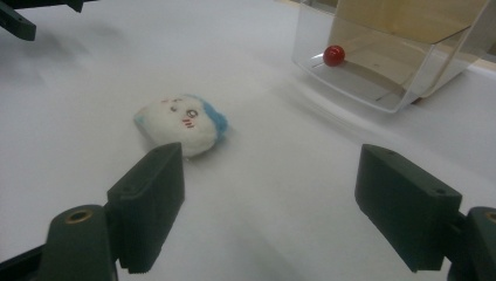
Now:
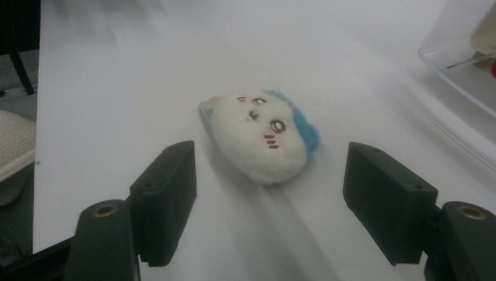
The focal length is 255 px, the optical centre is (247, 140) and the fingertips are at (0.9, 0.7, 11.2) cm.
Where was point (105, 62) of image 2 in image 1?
[39, 96]
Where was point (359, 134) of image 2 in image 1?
[262, 119]
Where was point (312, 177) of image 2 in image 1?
[229, 152]
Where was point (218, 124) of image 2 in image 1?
[148, 120]
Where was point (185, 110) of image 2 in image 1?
[121, 122]
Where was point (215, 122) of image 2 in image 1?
[146, 122]
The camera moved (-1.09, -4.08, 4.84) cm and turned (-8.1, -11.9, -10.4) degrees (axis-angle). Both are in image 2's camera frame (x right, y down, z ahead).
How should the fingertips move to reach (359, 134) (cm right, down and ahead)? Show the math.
In image 1: (262, 119)
Lens distortion: small
Without the rotation = (262, 119) rotated by (8.1, 11.9, 10.4) degrees = (325, 89)
Disparity in y = 89 - 134 = -45 px
Pixels from centre = 89 - 140 = -51 px
Depth = (focal length × move down - pixels from centre × move ahead) / disparity = (255 × (-4.08) - (-51) × 4.84) / (-45) = (-1040.4 - (-246.84)) / (-45) = -793.56 / (-45) = 17.6 cm
Right of the camera = (x - centre x) × depth / focal length = (359 - 247) × 17.6 / 255 = 7.7 cm
Down from the camera = (y - centre y) × depth / focal length = (134 - 140) × 17.6 / 255 = -0.4 cm
From the fingertips = (right, down, depth) - fingertips = (7.7, -0.4, 17.6) - (0.9, 0.7, 11.2) = (6.8, -1.1, 6.4) cm
Between the fingers? no
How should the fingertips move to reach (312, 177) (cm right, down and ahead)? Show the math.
In image 1: (229, 152)
Lens distortion: small
Without the rotation = (229, 152) rotated by (8.1, 11.9, 10.4) degrees = (283, 117)
Disparity in y = 117 - 177 = -60 px
Pixels from centre = 117 - 140 = -23 px
Depth = (focal length × move down - pixels from centre × move ahead) / disparity = (255 × (-4.08) - (-23) × 4.84) / (-60) = (-1040.4 - (-111.32)) / (-60) = -929.08 / (-60) = 15.5 cm
Right of the camera = (x - centre x) × depth / focal length = (312 - 247) × 15.5 / 255 = 4.0 cm
Down from the camera = (y - centre y) × depth / focal length = (177 - 140) × 15.5 / 255 = 2.2 cm
From the fingertips = (right, down, depth) - fingertips = (4.0, 2.2, 15.5) - (0.9, 0.7, 11.2) = (3.1, 1.5, 4.3) cm
Between the fingers? no
